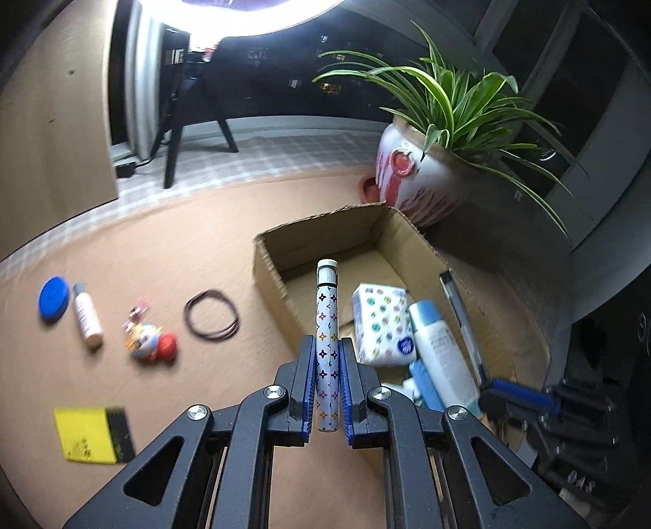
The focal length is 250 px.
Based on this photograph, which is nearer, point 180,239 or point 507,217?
point 180,239

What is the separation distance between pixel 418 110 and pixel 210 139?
36.1 cm

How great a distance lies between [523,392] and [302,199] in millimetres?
333

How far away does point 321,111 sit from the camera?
509 millimetres

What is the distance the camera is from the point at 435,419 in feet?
0.218

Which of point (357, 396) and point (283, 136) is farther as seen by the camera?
point (283, 136)

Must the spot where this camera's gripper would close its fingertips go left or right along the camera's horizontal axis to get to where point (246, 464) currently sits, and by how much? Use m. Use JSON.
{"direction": "left", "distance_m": 0.019}

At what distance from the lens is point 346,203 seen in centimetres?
36.1

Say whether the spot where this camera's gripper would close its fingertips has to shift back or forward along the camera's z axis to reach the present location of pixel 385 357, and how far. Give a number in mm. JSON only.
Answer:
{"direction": "forward", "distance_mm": 75}

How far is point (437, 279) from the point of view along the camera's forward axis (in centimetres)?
25.9

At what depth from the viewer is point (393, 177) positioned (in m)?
0.298

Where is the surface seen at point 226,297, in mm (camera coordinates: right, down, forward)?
(-96, 19, 225)

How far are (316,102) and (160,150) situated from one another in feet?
1.175

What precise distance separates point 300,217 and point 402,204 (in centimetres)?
13.7

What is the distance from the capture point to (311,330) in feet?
0.745

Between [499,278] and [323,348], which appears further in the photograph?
[499,278]

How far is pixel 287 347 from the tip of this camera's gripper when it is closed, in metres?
0.098

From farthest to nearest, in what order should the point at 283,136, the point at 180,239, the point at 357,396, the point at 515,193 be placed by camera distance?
1. the point at 515,193
2. the point at 283,136
3. the point at 180,239
4. the point at 357,396

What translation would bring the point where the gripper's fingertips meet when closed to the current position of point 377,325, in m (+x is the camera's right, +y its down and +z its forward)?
(0.045, 0.008, 0.087)

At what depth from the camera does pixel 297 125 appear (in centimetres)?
48.0

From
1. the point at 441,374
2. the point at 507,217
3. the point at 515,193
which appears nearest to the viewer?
the point at 441,374

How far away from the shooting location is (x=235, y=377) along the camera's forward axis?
0.619 ft

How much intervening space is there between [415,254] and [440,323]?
8.3 cm

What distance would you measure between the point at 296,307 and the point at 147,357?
15.0 cm

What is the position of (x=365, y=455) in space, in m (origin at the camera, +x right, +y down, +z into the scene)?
(0.032, 0.150, 0.172)

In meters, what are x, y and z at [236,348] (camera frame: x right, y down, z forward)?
(-0.080, 0.062, 0.203)

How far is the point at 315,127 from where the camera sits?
0.507 m
